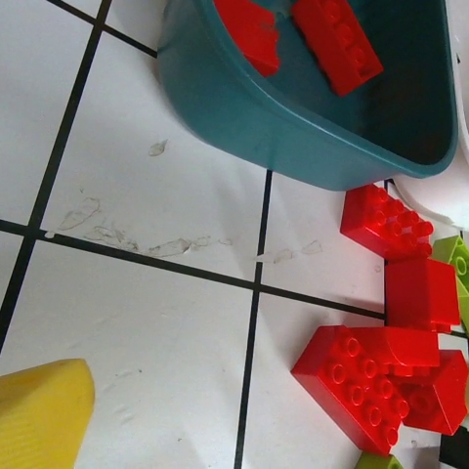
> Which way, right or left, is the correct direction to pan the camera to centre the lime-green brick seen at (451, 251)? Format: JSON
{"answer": "right"}
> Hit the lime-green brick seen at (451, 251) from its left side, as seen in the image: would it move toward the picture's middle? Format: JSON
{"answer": "no"}
